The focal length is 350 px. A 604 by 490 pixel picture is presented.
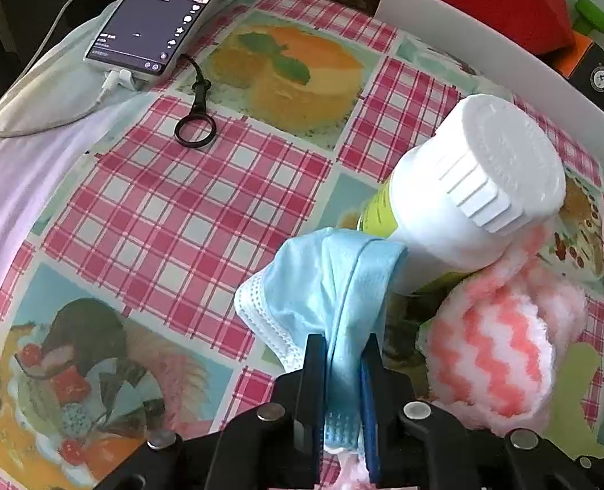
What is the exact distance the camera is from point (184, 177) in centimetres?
18.1

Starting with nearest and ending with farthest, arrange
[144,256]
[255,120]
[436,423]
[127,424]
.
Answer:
[436,423] → [127,424] → [144,256] → [255,120]

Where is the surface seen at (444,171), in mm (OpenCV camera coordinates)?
(45, -24, 102)

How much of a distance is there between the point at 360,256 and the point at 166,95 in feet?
0.569

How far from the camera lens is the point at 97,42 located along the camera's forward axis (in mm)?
193

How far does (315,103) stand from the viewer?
21.7cm

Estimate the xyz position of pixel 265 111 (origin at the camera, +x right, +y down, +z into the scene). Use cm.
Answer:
(-2.4, -8.3, 20.8)

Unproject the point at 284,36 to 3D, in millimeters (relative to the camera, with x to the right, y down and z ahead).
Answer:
(-17, -163, 238)

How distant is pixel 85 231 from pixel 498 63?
0.388 m

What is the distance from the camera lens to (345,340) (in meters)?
0.104

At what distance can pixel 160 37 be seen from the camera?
198 mm

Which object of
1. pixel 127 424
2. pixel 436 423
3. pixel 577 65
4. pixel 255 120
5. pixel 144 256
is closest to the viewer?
pixel 436 423

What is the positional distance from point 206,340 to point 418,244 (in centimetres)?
10.2

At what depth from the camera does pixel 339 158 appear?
20.4 centimetres

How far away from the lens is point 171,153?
185 mm

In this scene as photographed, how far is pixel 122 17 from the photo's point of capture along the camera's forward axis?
0.636 ft

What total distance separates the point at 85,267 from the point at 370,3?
47.6cm

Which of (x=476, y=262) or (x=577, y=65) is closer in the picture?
(x=476, y=262)

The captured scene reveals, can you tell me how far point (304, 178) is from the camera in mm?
195

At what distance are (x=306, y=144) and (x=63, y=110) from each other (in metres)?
0.171

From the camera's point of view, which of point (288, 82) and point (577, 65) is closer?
point (288, 82)

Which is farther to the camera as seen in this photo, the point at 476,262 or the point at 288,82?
the point at 288,82

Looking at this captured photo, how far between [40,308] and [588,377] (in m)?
0.333
